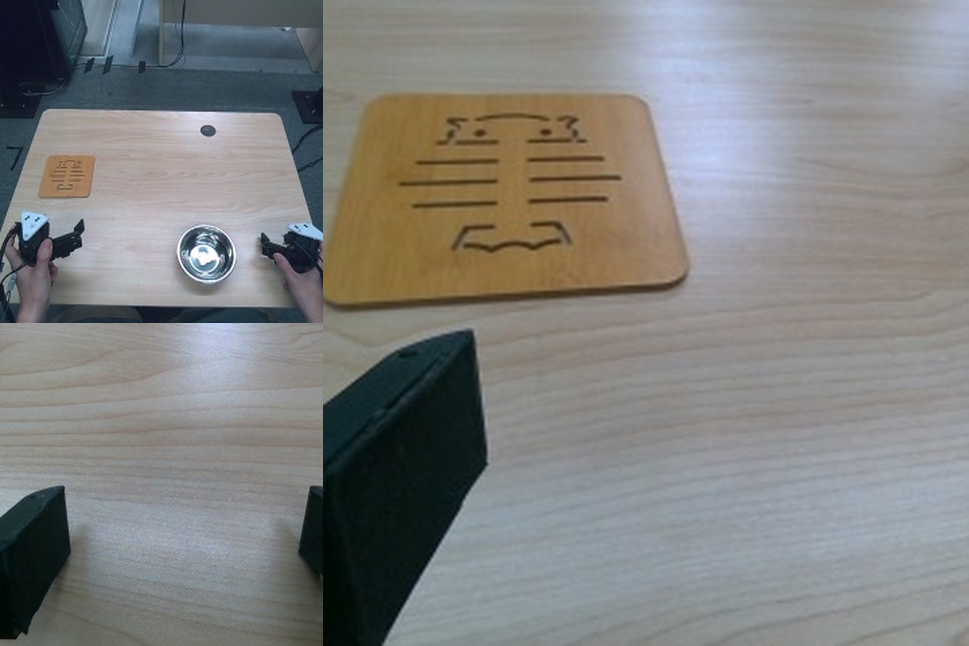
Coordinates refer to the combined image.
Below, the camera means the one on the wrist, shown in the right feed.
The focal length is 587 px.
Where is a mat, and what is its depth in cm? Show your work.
Position in the image: (501, 194)
Edges: (340, 202), (668, 183)
Apparent size = √((668 - 340)² + (202 - 183)²) = 329 px
Actual size ≈ 13.9 cm
Distance from the camera = focal length × actual size / apparent size = 587 × 13.9 / 329 = 24.8 cm
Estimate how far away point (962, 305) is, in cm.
25.0
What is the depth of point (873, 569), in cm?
17.5
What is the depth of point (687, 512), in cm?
17.9
